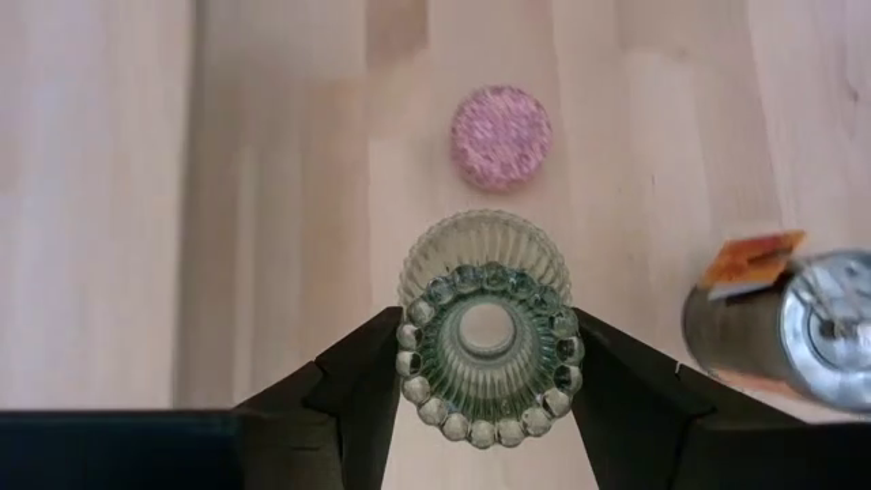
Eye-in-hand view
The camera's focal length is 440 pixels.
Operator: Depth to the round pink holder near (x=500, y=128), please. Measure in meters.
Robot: 0.273 m
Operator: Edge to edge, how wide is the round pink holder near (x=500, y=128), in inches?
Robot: 2.4 in
